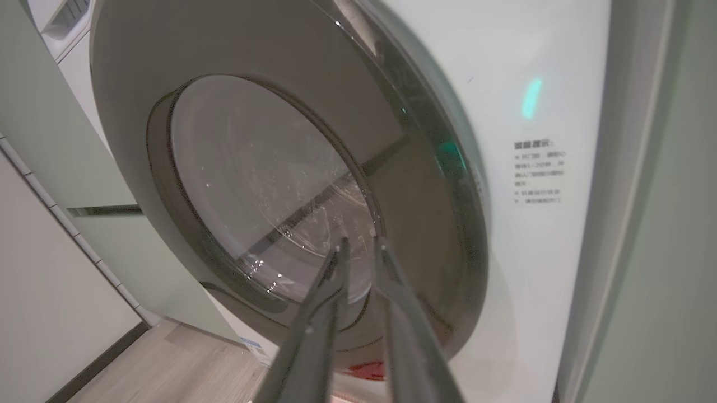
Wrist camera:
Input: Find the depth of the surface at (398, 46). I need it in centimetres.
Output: Approximately 16.2 cm
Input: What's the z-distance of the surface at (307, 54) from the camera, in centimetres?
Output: Approximately 18.5 cm
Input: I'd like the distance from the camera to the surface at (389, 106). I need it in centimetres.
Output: Approximately 18.0 cm
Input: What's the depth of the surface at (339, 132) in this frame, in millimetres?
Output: Approximately 203 mm
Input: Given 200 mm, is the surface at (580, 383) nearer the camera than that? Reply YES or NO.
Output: NO
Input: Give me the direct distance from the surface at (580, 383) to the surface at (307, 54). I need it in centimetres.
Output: Approximately 46.8 cm
